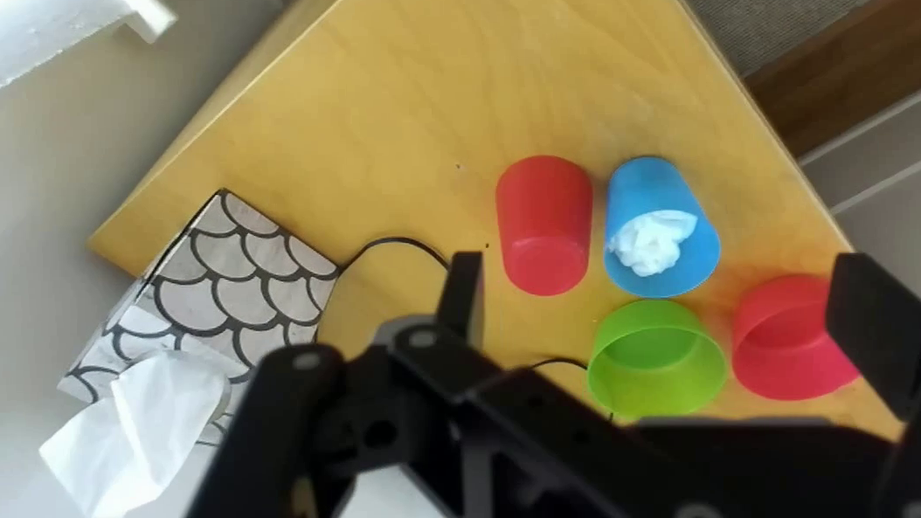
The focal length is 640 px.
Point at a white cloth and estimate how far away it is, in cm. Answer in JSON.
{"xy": [653, 243], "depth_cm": 44.7}
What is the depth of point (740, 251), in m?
0.522
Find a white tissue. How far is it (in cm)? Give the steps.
Pixel: (156, 417)
Endpoints: (109, 386), (182, 465)
Size in pixels = sqrt((182 - 109)^2 + (465 - 386)^2) = 108 px
Physical size: about 6.3 cm
Distance = focal length * physical size / size in pixels = 640 * 6.3 / 108 = 37.3 cm
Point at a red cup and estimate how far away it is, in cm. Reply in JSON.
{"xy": [545, 208], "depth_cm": 43.0}
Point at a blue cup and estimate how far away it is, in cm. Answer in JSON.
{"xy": [646, 182], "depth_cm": 43.3}
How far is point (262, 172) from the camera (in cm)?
48.3
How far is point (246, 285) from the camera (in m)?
0.453
